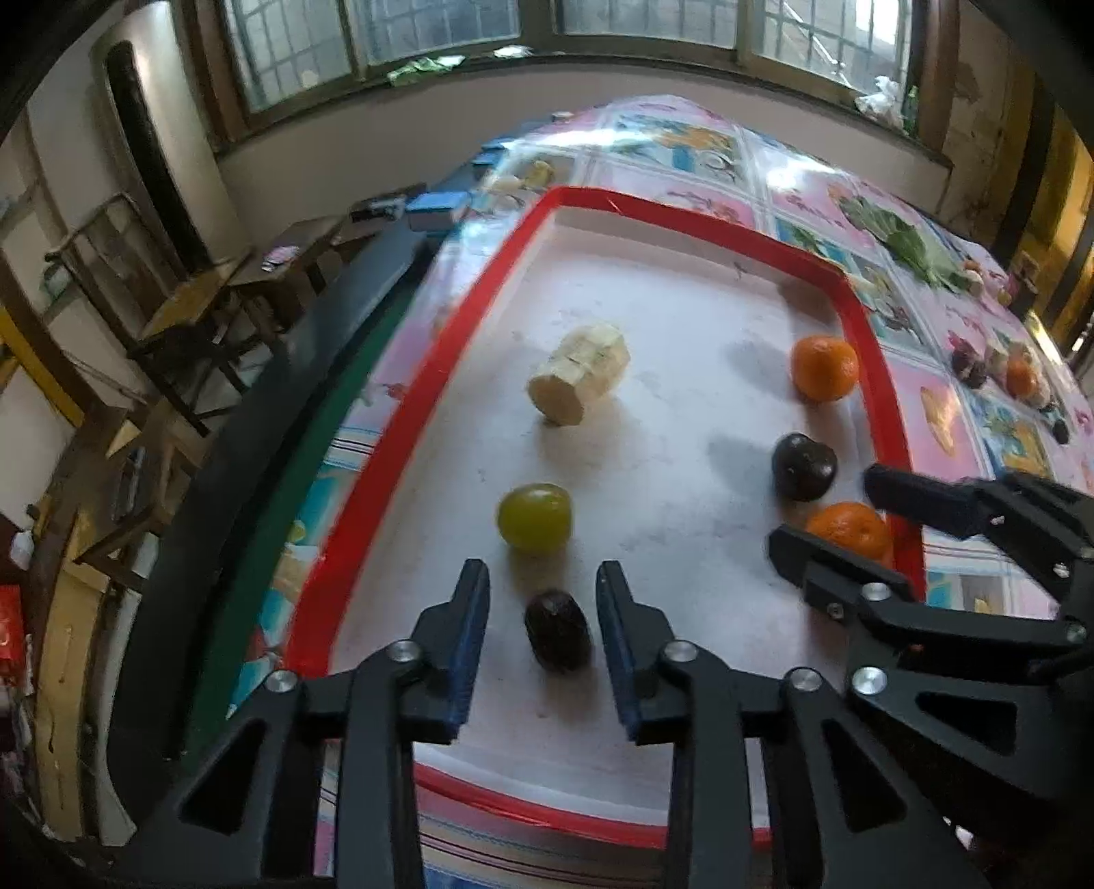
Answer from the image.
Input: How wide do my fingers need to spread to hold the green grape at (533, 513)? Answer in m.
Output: It measures about 0.023 metres.
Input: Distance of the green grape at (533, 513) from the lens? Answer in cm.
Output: Its depth is about 12.5 centimetres.
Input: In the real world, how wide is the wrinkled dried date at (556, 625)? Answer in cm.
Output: Roughly 1.8 centimetres.
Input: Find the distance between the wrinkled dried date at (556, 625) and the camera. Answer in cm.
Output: Around 11.3 centimetres.
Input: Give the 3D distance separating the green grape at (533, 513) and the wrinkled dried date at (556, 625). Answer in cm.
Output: roughly 3.4 centimetres
